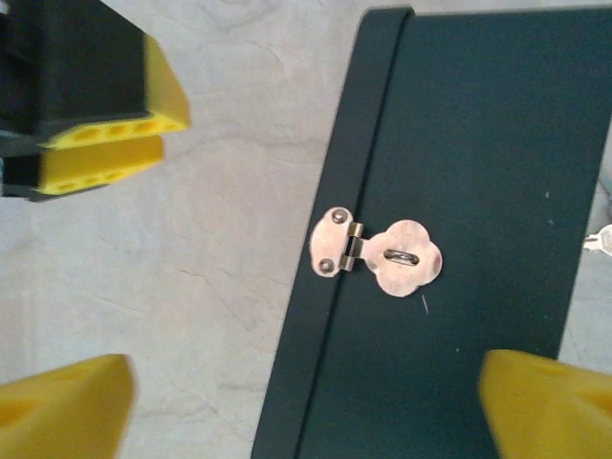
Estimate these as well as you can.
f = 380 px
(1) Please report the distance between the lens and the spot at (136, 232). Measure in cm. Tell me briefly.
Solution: 35.0 centimeters from the camera.
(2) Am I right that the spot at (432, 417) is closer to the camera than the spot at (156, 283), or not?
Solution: yes
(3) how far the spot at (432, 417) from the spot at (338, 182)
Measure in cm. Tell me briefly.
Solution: Roughly 7.5 centimeters.
